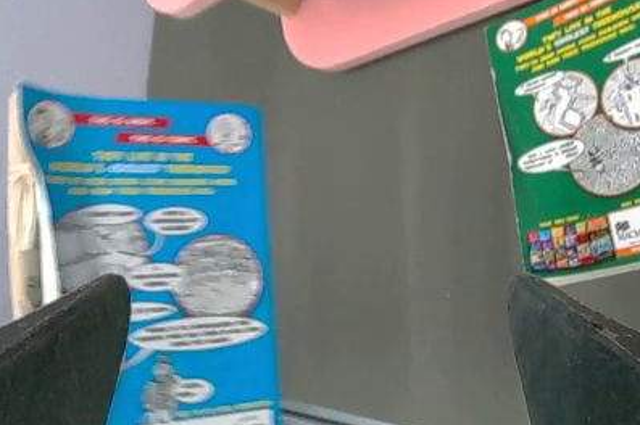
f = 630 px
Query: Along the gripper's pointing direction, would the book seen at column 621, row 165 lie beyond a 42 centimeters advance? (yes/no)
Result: no
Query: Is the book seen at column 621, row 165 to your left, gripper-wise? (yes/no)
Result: no
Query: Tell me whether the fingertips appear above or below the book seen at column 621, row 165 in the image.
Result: below
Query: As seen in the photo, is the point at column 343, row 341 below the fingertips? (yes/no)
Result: yes
